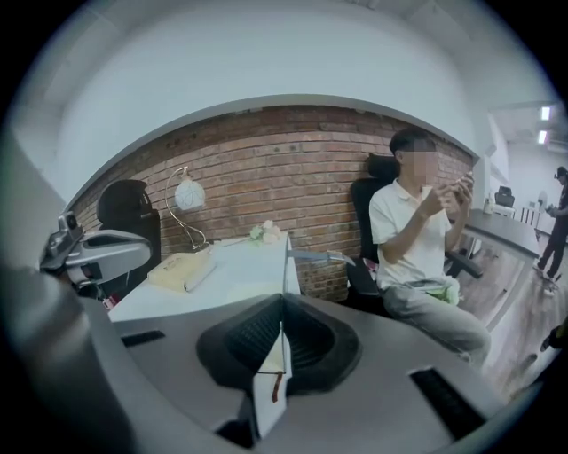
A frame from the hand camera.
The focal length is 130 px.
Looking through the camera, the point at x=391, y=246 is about 47.9 centimeters away.
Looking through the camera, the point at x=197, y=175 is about 64.5 centimeters away.
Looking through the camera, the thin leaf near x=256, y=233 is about 61.9 centimeters away.
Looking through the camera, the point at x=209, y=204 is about 69.5 centimeters away.
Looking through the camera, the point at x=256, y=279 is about 36.4 centimeters away.
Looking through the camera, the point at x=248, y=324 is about 7.0 centimeters away.
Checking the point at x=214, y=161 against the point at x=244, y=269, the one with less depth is the point at x=244, y=269.
